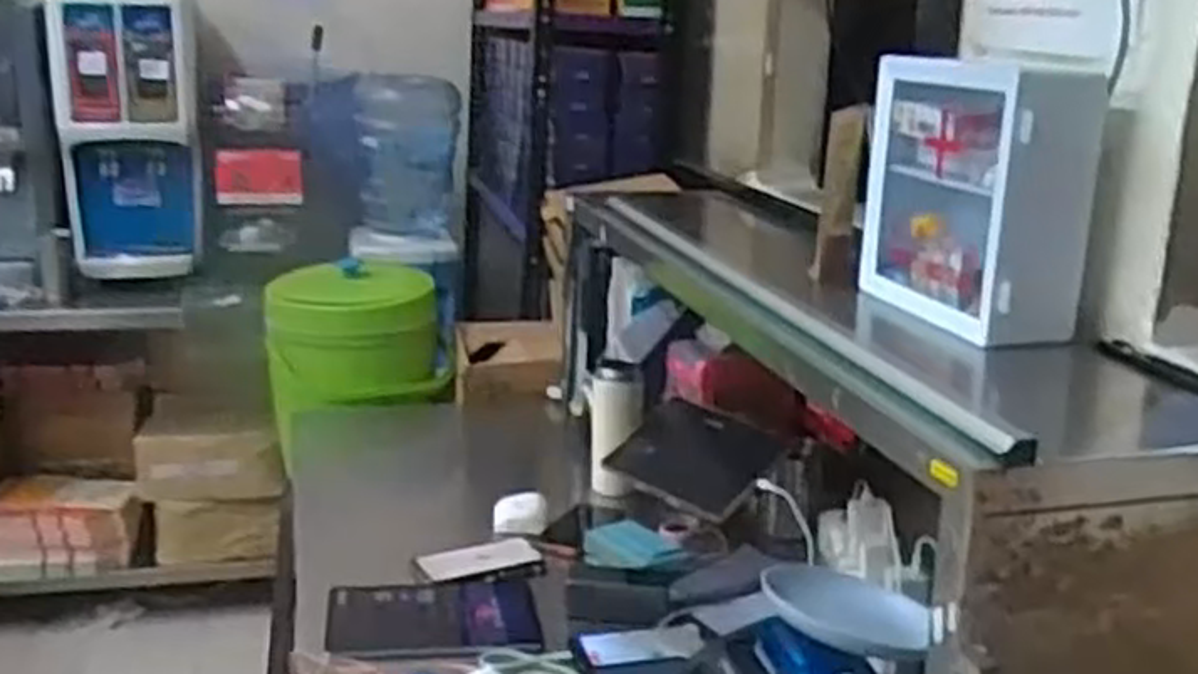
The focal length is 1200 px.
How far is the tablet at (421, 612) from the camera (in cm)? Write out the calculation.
Edges: (325, 626), (538, 617)
Physical size ~ 25.3 cm
Size in pixels = sqrt((538 - 325)**2 + (626 - 617)**2) = 213 px
Distance from the camera = focal length * physical size / size in pixels = 1200 * 25.3 / 213 = 142.5 cm
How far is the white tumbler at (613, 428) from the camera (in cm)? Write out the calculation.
Edges: (614, 361), (614, 497)
Physical size ~ 20.5 cm
Size in pixels = 497 - 361 = 136 px
Distance from the camera = focal length * physical size / size in pixels = 1200 * 20.5 / 136 = 180.9 cm
